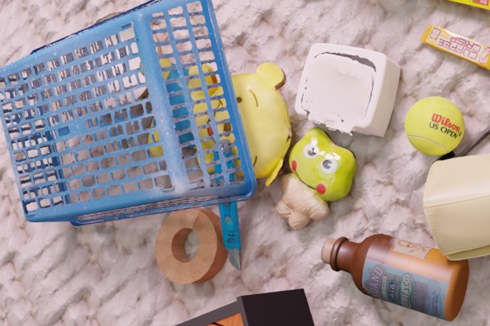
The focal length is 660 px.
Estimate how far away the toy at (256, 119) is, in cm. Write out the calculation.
Edges: (265, 62), (265, 186)
True span ≈ 15.6 cm
Span in the image = 186 - 62 = 124 px
Depth = focal length × true span / span in the image = 660 × 15.6 / 124 = 83.0 cm
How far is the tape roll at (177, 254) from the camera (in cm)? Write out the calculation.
Edges: (191, 208), (190, 283)
True span ≈ 9.5 cm
Span in the image = √((191 - 190)² + (283 - 208)²) = 75 px
Depth = focal length × true span / span in the image = 660 × 9.5 / 75 = 83.6 cm
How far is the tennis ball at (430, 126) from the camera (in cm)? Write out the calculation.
Edges: (404, 127), (464, 127)
True span ≈ 6.6 cm
Span in the image = 464 - 404 = 60 px
Depth = focal length × true span / span in the image = 660 × 6.6 / 60 = 72.6 cm
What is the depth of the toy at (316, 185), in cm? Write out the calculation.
Edges: (349, 149), (290, 228)
True span ≈ 11.6 cm
Span in the image = √((349 - 290)² + (228 - 149)²) = 99 px
Depth = focal length × true span / span in the image = 660 × 11.6 / 99 = 77.3 cm
